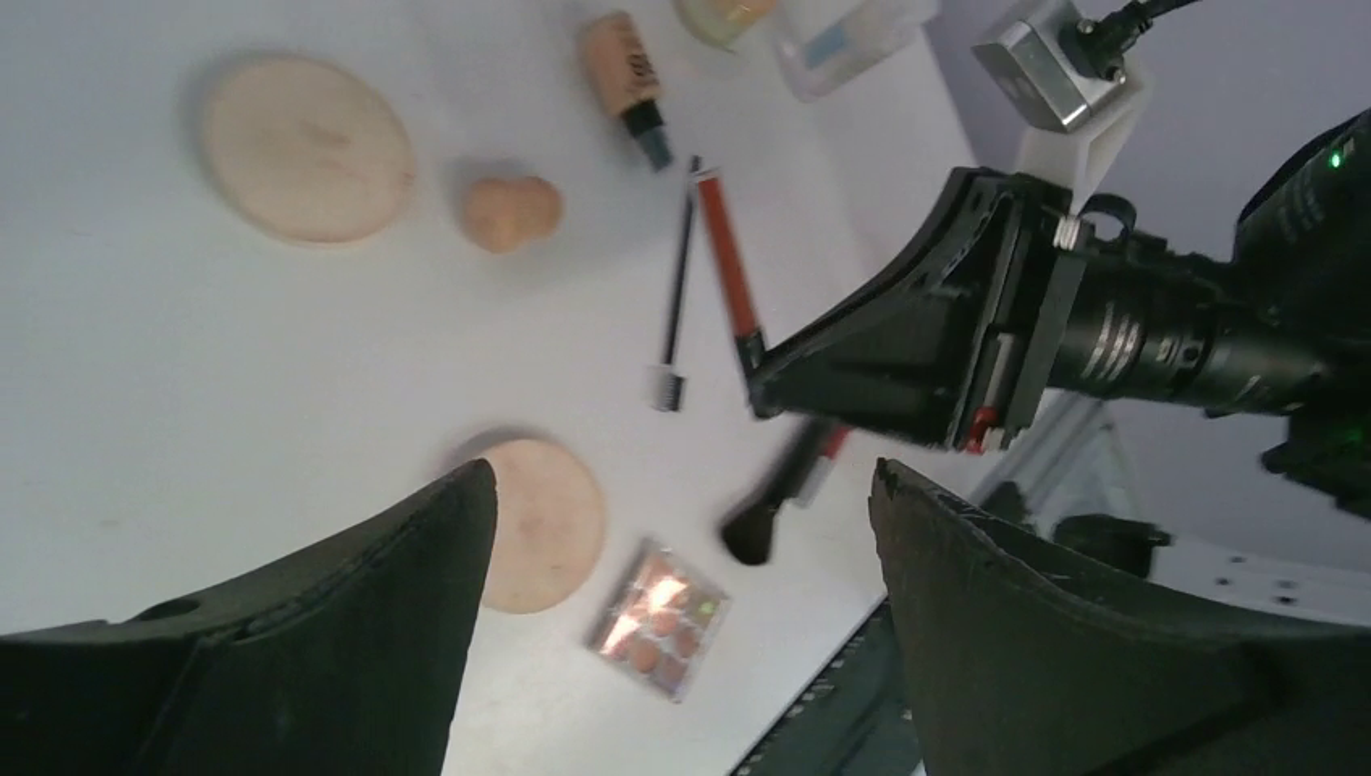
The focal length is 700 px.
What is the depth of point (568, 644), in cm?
37.6
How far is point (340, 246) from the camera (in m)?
0.334
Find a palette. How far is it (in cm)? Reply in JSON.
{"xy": [653, 634], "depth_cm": 40.1}
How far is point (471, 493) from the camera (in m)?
0.130
